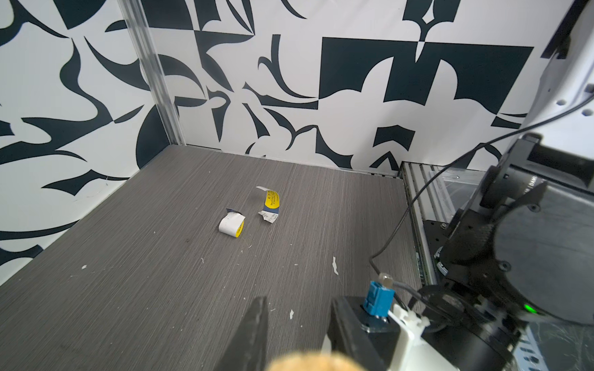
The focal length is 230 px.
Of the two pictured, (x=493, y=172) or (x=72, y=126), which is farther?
(x=72, y=126)

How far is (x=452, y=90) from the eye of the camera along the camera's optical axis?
523mm

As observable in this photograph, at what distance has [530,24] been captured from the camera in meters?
0.429

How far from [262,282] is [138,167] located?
510 mm

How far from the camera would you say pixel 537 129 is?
194mm

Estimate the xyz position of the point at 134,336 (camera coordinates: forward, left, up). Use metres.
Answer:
(0.336, 0.239, -0.208)

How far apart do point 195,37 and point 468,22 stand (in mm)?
610

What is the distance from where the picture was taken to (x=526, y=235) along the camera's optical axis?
4.91 inches

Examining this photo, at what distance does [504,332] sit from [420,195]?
442mm

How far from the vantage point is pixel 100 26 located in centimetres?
50.3

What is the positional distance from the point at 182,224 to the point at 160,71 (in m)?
0.436

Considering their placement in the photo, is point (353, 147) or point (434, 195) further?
point (353, 147)

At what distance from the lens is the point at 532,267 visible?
120 millimetres

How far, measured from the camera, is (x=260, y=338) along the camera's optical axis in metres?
0.080

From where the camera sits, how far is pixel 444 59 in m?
0.490

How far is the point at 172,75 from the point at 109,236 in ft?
1.429

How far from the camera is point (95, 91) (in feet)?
1.689

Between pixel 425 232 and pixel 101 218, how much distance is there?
0.697 m

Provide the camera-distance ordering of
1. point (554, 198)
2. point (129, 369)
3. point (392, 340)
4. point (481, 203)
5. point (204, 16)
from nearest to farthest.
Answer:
1. point (554, 198)
2. point (392, 340)
3. point (481, 203)
4. point (129, 369)
5. point (204, 16)

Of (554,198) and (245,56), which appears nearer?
(554,198)

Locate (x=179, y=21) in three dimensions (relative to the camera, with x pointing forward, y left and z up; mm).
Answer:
(558, 292, 381)

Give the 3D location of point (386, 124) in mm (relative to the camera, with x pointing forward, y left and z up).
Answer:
(605, -237, 151)

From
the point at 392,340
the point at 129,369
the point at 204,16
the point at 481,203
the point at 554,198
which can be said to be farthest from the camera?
the point at 204,16
